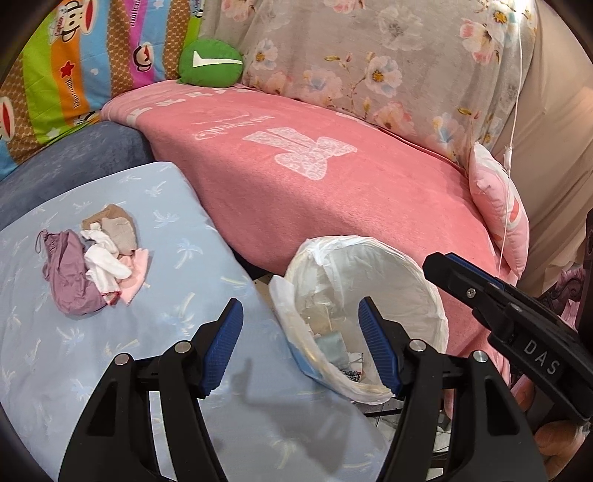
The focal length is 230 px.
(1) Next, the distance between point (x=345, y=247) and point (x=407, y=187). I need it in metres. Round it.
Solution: 0.27 m
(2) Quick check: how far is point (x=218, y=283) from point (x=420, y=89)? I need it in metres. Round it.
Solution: 0.92 m
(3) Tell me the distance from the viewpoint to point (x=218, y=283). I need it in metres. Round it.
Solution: 0.26 m
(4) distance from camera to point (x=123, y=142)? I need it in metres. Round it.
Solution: 0.50 m
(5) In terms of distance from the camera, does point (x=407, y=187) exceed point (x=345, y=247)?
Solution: yes
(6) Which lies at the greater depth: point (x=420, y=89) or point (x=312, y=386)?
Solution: point (x=420, y=89)
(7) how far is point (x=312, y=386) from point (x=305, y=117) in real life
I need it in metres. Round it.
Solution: 0.76 m
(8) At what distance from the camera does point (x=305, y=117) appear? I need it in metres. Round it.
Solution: 0.70 m
